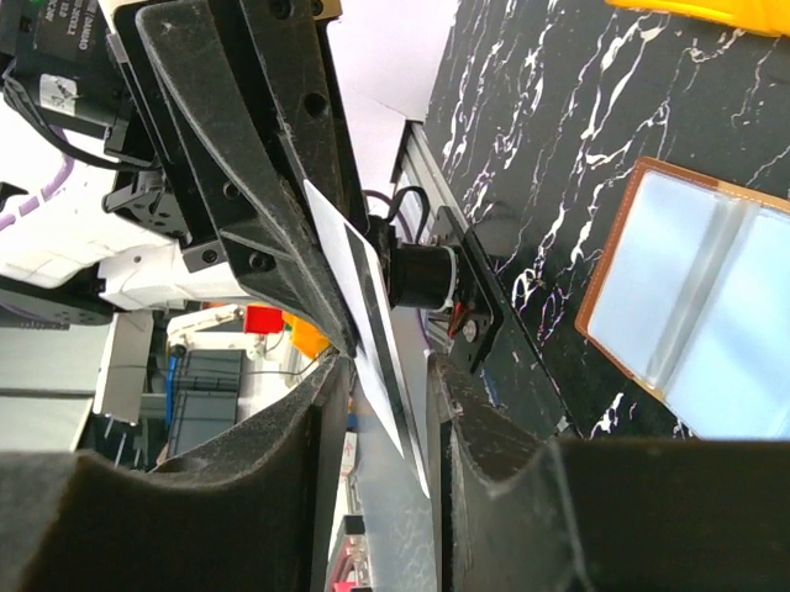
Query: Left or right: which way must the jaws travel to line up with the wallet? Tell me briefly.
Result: Easy: right.
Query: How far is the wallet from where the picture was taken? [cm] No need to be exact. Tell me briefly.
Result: Close to 21 centimetres.
